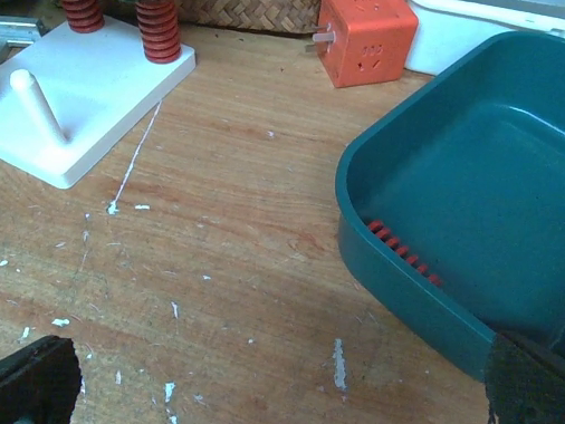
### I'm wondering how far the orange plug cube at x=366, y=46 is from the teal bin at x=460, y=330.
Estimated: 22.8 cm.

### Quick one: depth of the orange plug cube at x=366, y=46?
Estimated at 33.4 cm.

### How far into the scene is the teal bin at x=460, y=330, counting from the camera?
About 19.8 cm from the camera.

### Depth to the white peg plate at x=91, y=79, please.
33.0 cm from the camera.

